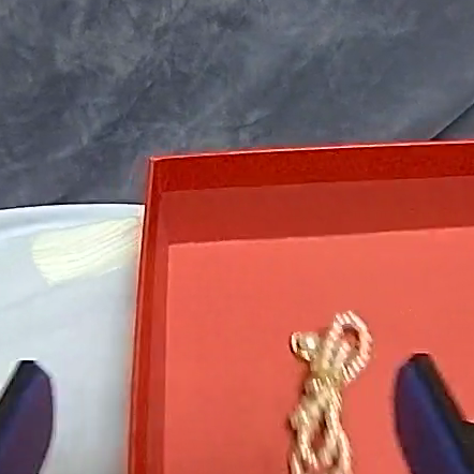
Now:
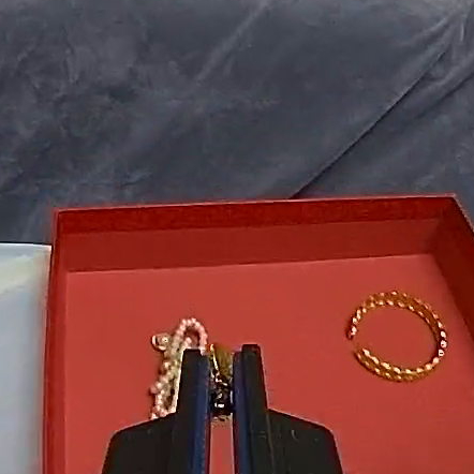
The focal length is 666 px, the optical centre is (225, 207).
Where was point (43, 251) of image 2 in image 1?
[135, 215]
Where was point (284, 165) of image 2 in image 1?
[423, 103]
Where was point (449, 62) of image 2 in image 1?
out of view
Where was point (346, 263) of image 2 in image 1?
out of view
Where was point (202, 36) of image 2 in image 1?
out of view
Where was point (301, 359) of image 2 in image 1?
out of view
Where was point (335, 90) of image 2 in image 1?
out of view
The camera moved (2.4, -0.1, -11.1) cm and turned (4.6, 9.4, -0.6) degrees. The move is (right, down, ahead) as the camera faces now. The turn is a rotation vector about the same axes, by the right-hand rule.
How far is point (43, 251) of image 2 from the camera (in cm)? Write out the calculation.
Match in image 1: (135, 215)
Lens distortion: too large to triangulate
Depth ~ 39.6 cm
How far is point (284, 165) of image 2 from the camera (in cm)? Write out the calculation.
Match in image 1: (423, 103)
Lens distortion: too large to triangulate
Depth ~ 82.3 cm
